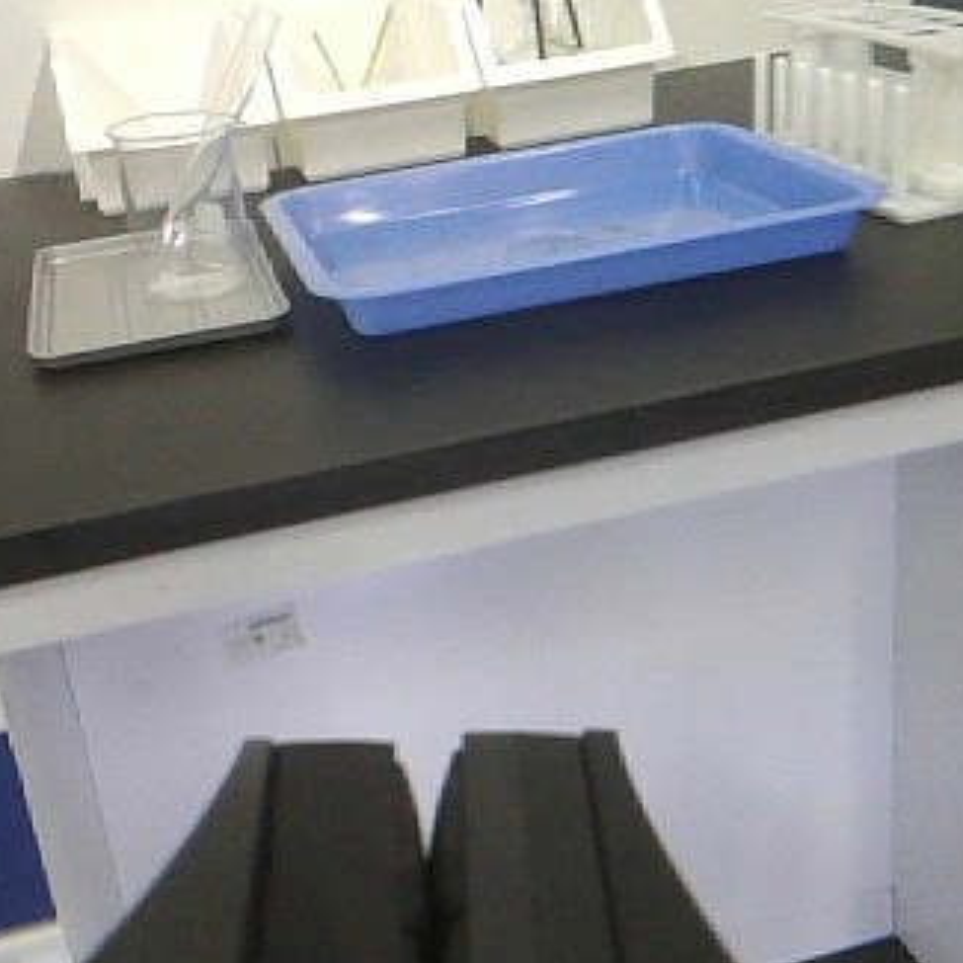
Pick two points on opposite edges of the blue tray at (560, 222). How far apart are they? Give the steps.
Actual size ≈ 32.4 cm
Endpoints: (297, 269), (848, 171)
Apparent size = √((848 - 297)² + (269 - 171)²) = 560 px
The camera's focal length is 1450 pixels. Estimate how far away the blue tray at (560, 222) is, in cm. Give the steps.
Depth = focal length · actual size / apparent size = 1450 · 32.4 / 560 = 83.9 cm
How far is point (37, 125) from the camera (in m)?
1.25
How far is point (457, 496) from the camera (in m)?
0.66
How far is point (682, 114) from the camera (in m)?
1.19
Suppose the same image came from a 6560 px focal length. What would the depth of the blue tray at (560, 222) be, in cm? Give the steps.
Depth = focal length · actual size / apparent size = 6560 · 32.4 / 560 = 379.5 cm
